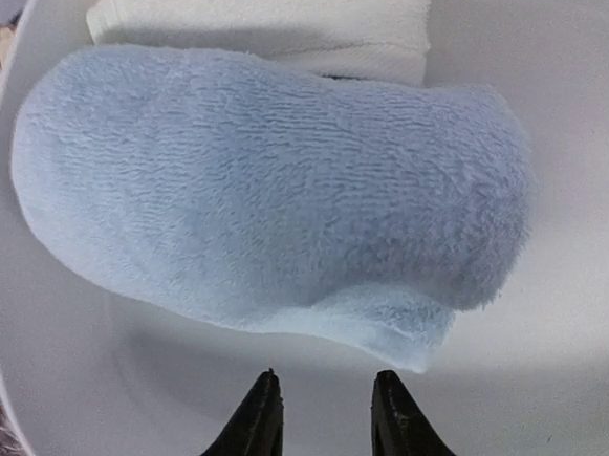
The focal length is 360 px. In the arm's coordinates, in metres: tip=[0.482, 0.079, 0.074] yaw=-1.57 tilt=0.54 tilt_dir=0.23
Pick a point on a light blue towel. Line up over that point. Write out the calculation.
Light blue towel: pixel (229, 189)
Spot straight below the gripper: (341, 345)
Offset right in the picture ≈ -0.022 m
Offset up in the picture ≈ 0.055 m
Picture right, in the arm's axes = (cos(yaw), sin(yaw)) = (cos(-1.57), sin(-1.57)) = (0.001, -1.000)
Picture up, in the arm's axes = (-sin(yaw), cos(yaw)) = (1.000, 0.001)
Move = offset right × picture right + offset up × picture up = -0.022 × (0.001, -1.000) + 0.055 × (1.000, 0.001) = (0.055, 0.022) m
New position = tip + move = (0.482, 0.079) + (0.055, 0.022) = (0.537, 0.101) m
Length of the move = √(0.055² + 0.022²) = 0.059 m
Lined up to begin with (within 0.02 m)? 0.059 ≥ 0.02, so no
